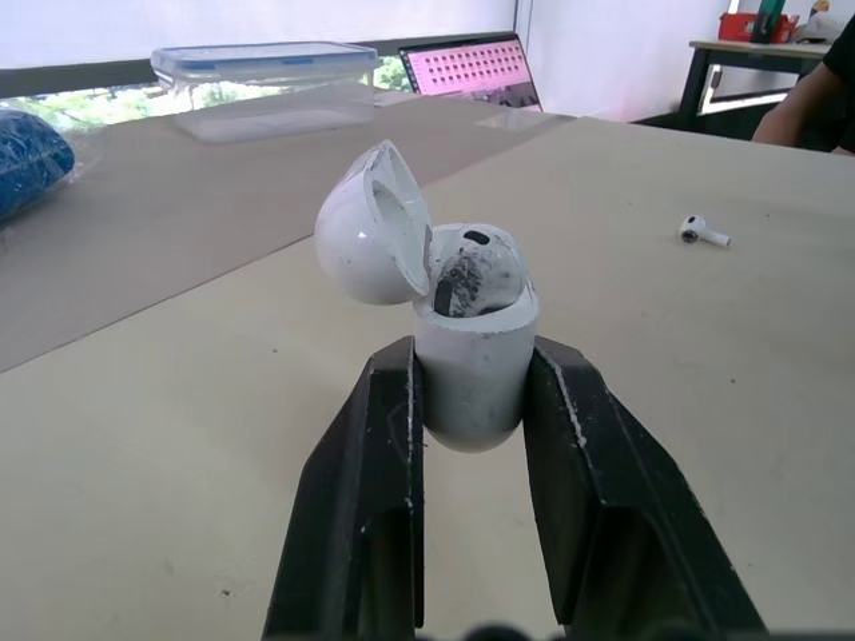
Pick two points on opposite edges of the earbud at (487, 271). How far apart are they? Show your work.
Real span ≈ 1.5 cm
Endpoints: (436, 271), (525, 271)
Apparent span = 525 - 436 = 89 px
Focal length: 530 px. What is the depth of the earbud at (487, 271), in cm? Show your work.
Distance = focal length * real span / apparent span = 530 * 1.5 / 89 = 8.9 cm
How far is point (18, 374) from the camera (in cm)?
18.9
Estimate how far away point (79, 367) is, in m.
0.194
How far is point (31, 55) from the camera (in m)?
0.583
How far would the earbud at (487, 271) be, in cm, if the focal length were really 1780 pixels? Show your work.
Distance = focal length * real span / apparent span = 1780 * 1.5 / 89 = 30.0 cm
